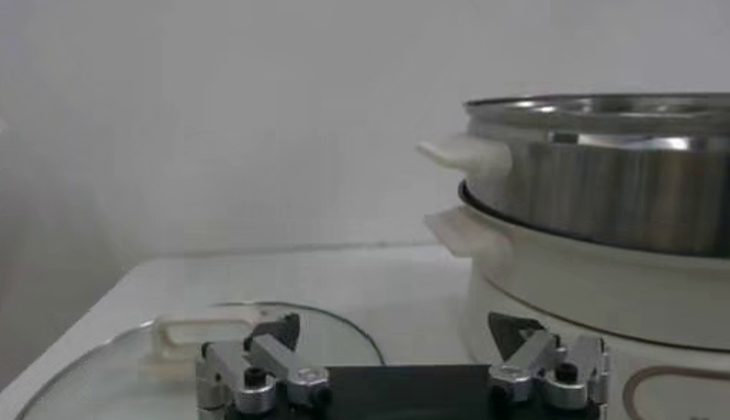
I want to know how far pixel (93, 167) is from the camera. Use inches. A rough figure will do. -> 25in.
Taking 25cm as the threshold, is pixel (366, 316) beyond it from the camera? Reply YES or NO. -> YES.
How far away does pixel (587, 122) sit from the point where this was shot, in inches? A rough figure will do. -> 10in.
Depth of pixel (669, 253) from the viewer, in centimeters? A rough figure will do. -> 24cm.
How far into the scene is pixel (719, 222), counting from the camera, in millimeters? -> 230mm.
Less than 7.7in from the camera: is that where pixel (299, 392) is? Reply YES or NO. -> YES.
